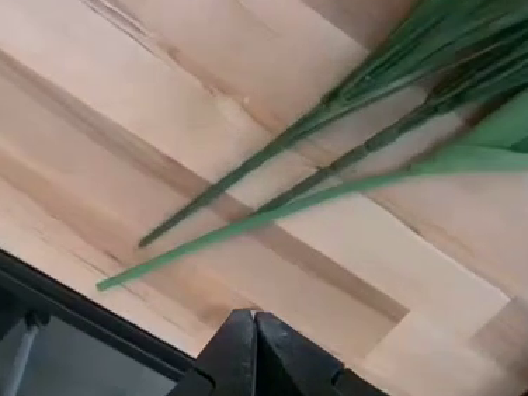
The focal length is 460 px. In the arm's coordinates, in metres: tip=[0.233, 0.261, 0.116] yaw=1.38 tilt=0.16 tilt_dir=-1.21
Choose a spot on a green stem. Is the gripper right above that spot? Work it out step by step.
Green stem: at (327, 194)
Spot straight below the gripper: (274, 179)
Error right in the picture ≈ 0.026 m
Error up in the picture ≈ -0.006 m
Picture right, in the arm's axes = (cos(yaw), sin(yaw)) = (cos(1.38), sin(1.38)) = (0.190, 0.982)
Picture up, in the arm's axes = (-sin(yaw), cos(yaw)) = (-0.982, 0.190)
Move = error right * picture right + error up * picture up = 0.026 * (0.190, 0.982) + (-0.006) * (-0.982, 0.190) = (0.011, 0.024) m
New position = tip + move = (0.233, 0.261) + (0.011, 0.024) = (0.244, 0.285) m
Distance to move = sqrt(0.011^2 + 0.024^2) = 0.026 m
Lined up (within 0.02 m)? 0.026 >= 0.02, so no
